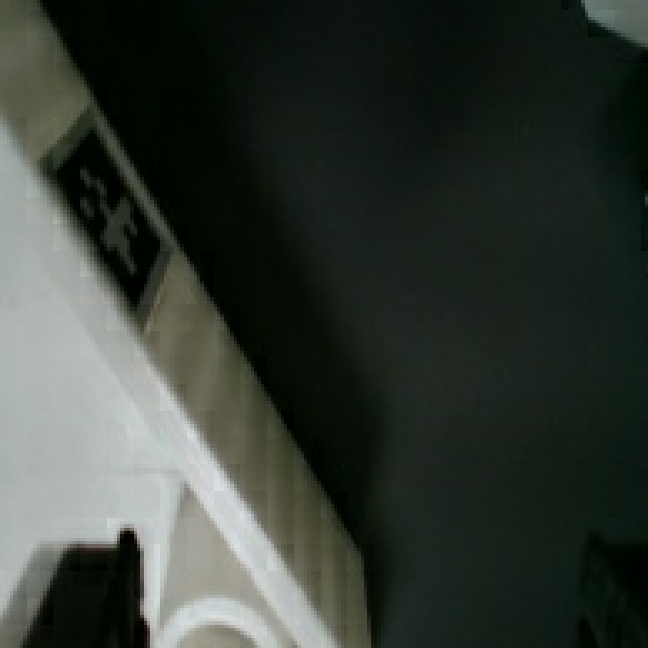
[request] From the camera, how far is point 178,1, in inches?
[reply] 4.5
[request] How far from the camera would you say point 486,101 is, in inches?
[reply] 4.8
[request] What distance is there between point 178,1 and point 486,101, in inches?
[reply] 2.8
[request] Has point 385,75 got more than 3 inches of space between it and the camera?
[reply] yep
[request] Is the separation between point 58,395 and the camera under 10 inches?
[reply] yep
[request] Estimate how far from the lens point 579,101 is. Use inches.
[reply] 4.8
